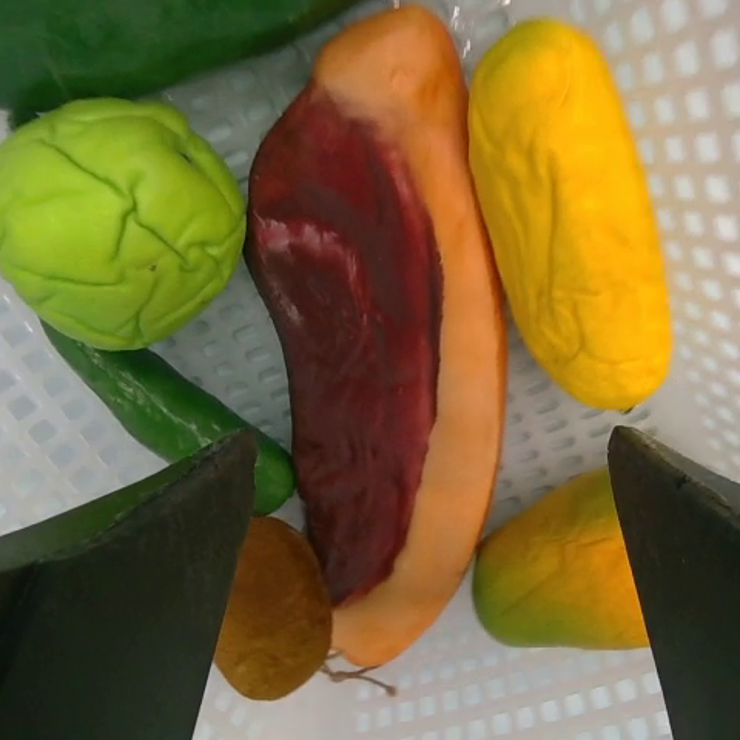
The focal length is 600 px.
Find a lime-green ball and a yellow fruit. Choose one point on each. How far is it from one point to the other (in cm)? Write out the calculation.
Lime-green ball: pixel (104, 216), depth ≈ 14.9 cm
Yellow fruit: pixel (566, 232), depth ≈ 15.8 cm
Gap in the image plane ≈ 11.6 cm
Depth gap = 15.8 − 14.9 = 0.9 cm
Distance = √(gap in the image plane² + depth gap²) = √(11.6² + 0.9²) = 11.6 cm
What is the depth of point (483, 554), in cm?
23.3
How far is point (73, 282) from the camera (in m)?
0.154
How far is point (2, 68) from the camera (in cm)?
15.9
